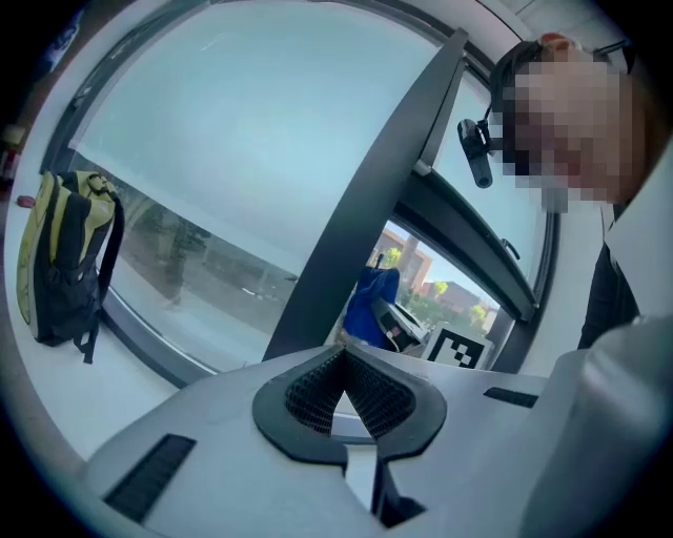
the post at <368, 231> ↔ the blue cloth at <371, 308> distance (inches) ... 4.9
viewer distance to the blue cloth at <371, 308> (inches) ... 10.1
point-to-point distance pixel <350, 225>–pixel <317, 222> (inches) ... 4.4
